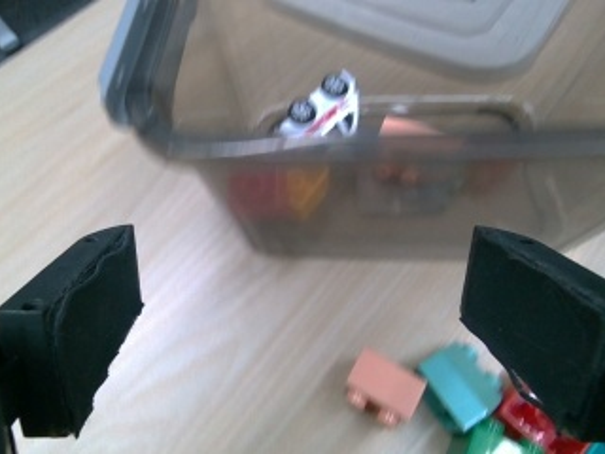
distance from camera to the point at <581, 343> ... 6.9 cm
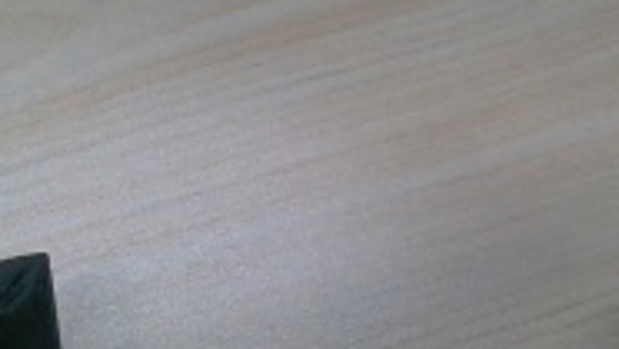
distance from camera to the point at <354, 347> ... 10.2 cm
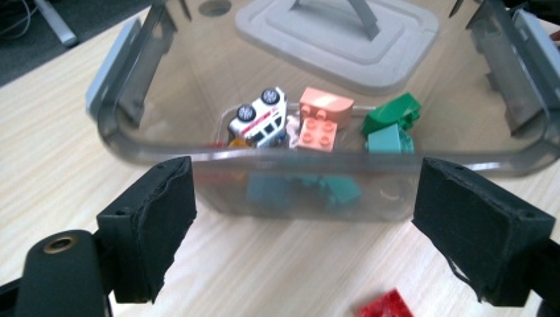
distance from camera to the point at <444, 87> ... 23.8 cm
